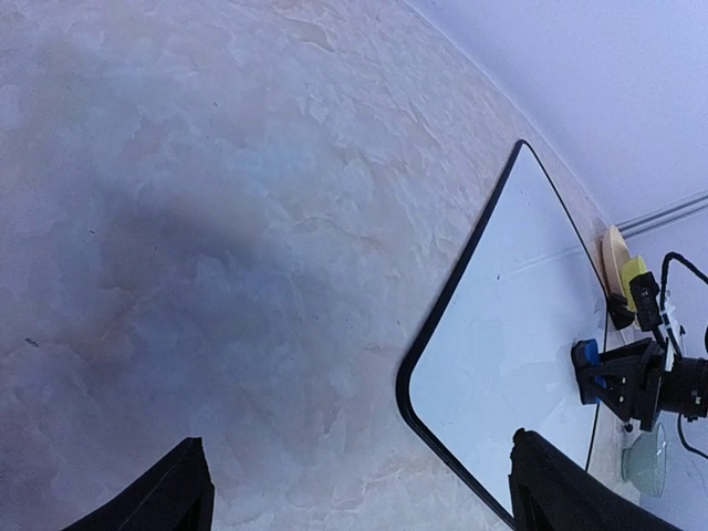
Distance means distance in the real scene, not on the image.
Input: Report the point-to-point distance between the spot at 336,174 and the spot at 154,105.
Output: around 11.1 centimetres
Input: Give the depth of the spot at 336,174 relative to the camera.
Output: around 22.7 centimetres
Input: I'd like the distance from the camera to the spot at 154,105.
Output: around 16.2 centimetres
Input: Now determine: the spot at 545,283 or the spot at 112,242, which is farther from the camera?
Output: the spot at 545,283
